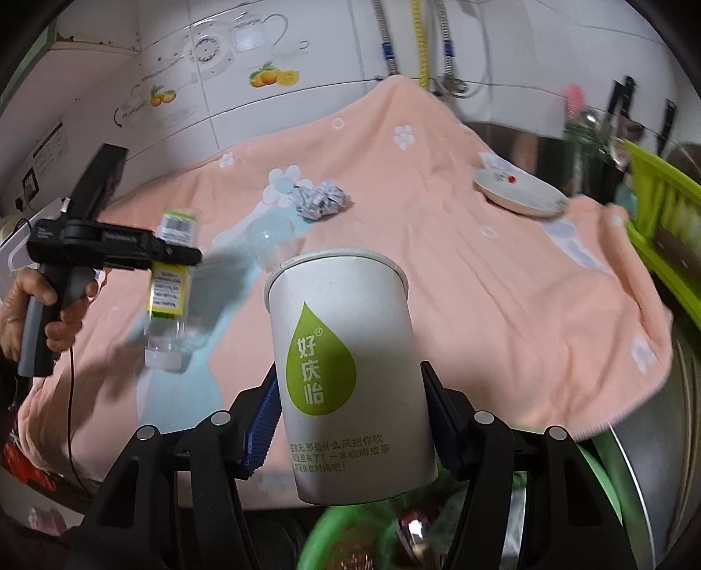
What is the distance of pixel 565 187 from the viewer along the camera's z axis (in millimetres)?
388

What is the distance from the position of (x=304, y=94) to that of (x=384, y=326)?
54.6cm

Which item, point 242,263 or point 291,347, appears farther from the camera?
point 242,263

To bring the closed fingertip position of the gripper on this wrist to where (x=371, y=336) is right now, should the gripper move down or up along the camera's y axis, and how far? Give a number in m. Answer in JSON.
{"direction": "up", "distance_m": 0.024}

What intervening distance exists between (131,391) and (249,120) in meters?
0.52

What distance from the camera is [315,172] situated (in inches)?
19.14

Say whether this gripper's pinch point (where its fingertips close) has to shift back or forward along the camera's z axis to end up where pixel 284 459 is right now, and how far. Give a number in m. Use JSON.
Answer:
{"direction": "forward", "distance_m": 0.032}

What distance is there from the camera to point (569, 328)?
18.1 cm

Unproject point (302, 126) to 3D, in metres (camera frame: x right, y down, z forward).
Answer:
(-0.097, -0.349, 0.461)

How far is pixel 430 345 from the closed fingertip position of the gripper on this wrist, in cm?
10.1

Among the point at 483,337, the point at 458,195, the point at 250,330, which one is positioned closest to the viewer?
the point at 483,337

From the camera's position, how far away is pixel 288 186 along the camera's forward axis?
19.57 inches

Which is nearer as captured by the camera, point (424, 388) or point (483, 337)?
point (424, 388)

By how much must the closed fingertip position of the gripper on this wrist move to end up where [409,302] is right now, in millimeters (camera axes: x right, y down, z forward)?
(55, -33, 117)

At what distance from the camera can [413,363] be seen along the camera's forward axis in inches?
3.67

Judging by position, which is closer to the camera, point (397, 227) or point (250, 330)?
point (250, 330)

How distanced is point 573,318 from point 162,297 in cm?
38.0

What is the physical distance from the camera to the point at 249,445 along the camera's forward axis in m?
0.07

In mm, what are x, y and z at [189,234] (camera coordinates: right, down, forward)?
(-157, -63, 226)

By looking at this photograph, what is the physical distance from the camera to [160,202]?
46.1 cm

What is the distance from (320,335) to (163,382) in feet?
0.77

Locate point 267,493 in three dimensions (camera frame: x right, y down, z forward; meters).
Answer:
(-0.059, 0.139, 0.150)

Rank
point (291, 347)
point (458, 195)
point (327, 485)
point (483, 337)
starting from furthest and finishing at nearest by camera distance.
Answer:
point (458, 195) → point (483, 337) → point (291, 347) → point (327, 485)

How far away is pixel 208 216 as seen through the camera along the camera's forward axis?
0.49 meters

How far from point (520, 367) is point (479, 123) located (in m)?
0.61

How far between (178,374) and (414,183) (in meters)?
0.44

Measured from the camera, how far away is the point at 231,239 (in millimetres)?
424
